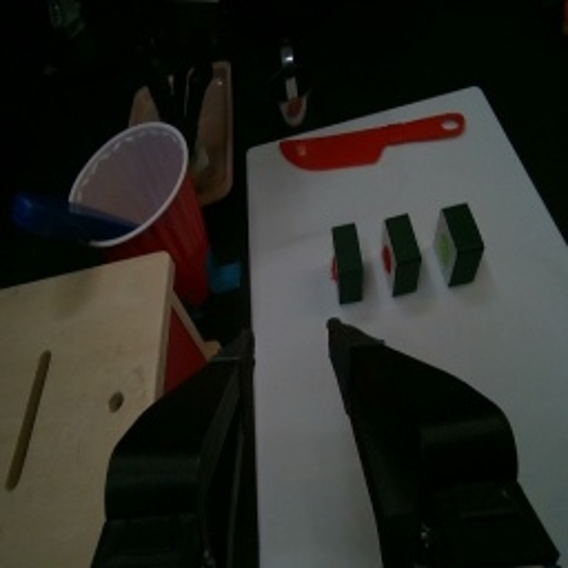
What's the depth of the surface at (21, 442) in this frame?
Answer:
I'd estimate 180mm.
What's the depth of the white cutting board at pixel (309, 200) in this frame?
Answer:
I'd estimate 361mm.
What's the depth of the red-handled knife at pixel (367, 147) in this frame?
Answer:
I'd estimate 377mm.
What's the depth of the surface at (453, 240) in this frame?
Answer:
I'd estimate 266mm.
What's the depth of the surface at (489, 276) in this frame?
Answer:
I'd estimate 291mm.
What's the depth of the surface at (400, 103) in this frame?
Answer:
I'd estimate 402mm.
